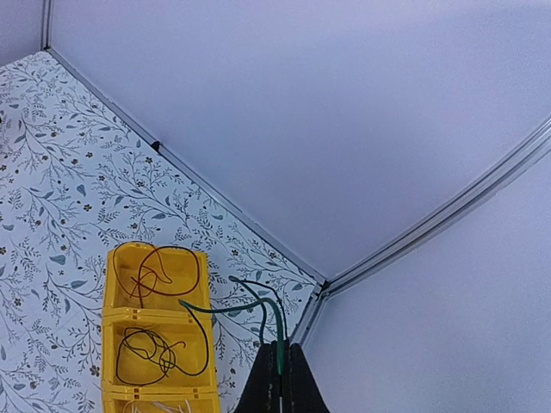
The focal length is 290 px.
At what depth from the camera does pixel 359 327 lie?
49.8cm

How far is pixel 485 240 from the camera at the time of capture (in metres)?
0.351

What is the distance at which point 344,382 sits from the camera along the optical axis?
1.332ft

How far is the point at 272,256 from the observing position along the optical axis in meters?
0.668

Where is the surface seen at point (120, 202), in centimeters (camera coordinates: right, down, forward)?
(-32.6, -0.5, 55.4)

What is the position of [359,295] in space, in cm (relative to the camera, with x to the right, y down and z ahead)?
(17.6, 19.2, 58.8)

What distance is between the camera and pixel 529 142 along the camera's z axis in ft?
1.086

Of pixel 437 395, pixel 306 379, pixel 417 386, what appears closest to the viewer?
pixel 306 379

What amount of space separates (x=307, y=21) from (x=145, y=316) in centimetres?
52.0

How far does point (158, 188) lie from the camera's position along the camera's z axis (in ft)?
2.031

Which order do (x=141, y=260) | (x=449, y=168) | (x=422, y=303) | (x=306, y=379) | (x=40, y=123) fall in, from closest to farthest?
(x=306, y=379) → (x=422, y=303) → (x=449, y=168) → (x=141, y=260) → (x=40, y=123)

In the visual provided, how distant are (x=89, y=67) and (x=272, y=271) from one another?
0.761m

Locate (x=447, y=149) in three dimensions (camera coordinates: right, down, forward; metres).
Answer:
(0.278, -0.091, 0.419)

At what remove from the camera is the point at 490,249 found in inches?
13.02

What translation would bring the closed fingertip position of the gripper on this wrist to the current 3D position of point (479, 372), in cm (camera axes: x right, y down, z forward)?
(20.9, 12.1, 12.7)

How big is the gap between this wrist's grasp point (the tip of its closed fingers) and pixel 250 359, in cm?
48.0

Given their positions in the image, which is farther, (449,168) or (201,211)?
(201,211)

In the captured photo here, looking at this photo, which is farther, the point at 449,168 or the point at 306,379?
the point at 449,168

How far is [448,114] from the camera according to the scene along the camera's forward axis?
388mm

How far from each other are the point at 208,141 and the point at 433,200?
47.9cm

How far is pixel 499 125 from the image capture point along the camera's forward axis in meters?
0.354

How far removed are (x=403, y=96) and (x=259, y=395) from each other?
453mm

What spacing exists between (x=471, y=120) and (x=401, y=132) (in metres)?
0.119

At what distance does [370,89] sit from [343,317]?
44.7 centimetres

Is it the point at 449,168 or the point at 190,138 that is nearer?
the point at 449,168

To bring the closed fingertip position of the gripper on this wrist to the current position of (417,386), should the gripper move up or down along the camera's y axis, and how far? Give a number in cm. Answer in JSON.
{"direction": "down", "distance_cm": 16.7}

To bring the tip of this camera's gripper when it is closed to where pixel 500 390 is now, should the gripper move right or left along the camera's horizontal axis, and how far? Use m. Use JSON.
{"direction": "right", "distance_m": 0.210}
